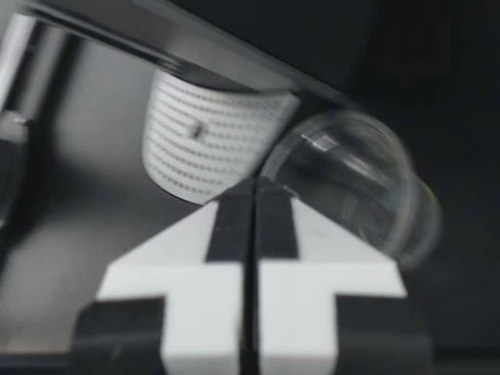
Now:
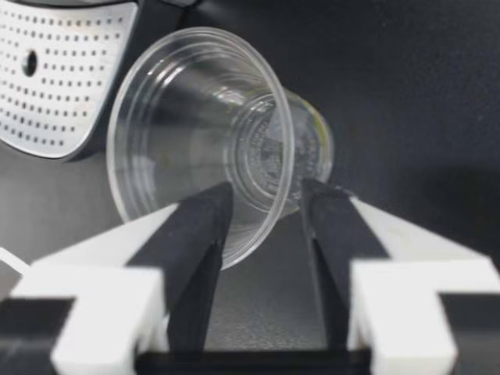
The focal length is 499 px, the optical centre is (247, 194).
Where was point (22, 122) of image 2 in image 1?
[179, 173]
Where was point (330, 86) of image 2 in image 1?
[442, 174]
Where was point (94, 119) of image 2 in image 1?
[240, 177]
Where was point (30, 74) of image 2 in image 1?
[194, 138]
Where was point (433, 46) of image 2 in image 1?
out of view
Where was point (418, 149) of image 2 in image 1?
out of view
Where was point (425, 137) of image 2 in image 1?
out of view
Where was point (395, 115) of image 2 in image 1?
[497, 203]
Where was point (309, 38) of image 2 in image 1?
[430, 136]
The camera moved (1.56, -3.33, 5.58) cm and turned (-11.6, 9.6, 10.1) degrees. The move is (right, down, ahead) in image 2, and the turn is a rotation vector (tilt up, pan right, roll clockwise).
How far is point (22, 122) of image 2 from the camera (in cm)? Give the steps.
Match in image 1: (179, 173)
Lens distortion: small
Without the rotation = (179, 173) rotated by (11.6, -9.6, -10.1) degrees = (76, 88)
Disparity in x = 76 - 22 = 54 px
Pixels from centre = 76 - 247 = -171 px
Depth = (focal length × move right - pixels from centre × move ahead) / disparity = (499 × 1.56 - (-171) × 5.58) / 54 = (778.44 - (-954.18)) / 54 = 1732.62 / 54 = 32.1 cm
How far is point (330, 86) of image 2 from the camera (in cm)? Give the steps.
Match in image 1: (442, 174)
Lens distortion: small
Without the rotation = (442, 174) rotated by (11.6, -9.6, -10.1) degrees = (341, 48)
Disparity in y = 48 - 86 = -38 px
Pixels from centre = 48 - 194 = -146 px
Depth = (focal length × move down - pixels from centre × move ahead) / disparity = (499 × (-3.33) - (-146) × 5.58) / (-38) = (-1661.67 - (-814.68)) / (-38) = -846.99 / (-38) = 22.3 cm
